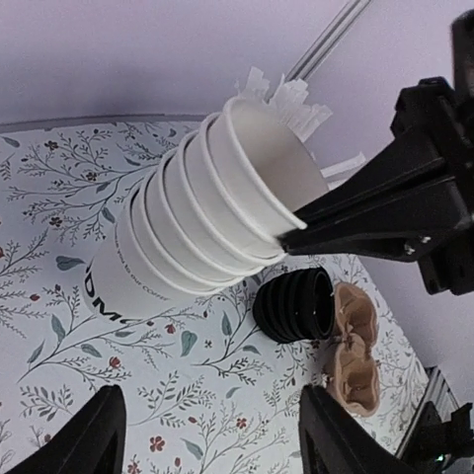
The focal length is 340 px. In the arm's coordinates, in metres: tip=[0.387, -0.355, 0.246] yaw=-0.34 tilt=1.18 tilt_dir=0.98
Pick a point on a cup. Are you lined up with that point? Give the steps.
Cup: pixel (221, 209)
Where the gripper would land, going straight down: (77, 428)
Error right in the picture ~ 0.006 m
Error up in the picture ~ 0.082 m
Picture right, in the arm's axes = (cos(yaw), sin(yaw)) = (cos(-0.34), sin(-0.34)) = (0.943, -0.333)
Picture up, in the arm's axes = (-sin(yaw), cos(yaw)) = (0.333, 0.943)
Move = error right * picture right + error up * picture up = 0.006 * (0.943, -0.333) + 0.082 * (0.333, 0.943) = (0.033, 0.075) m
Goal = tip + move = (0.387, -0.355) + (0.033, 0.075) = (0.420, -0.280) m
Length of the move = sqrt(0.033**2 + 0.075**2) = 0.082 m
Lined up (within 0.02 m)? 0.082 >= 0.02, so no
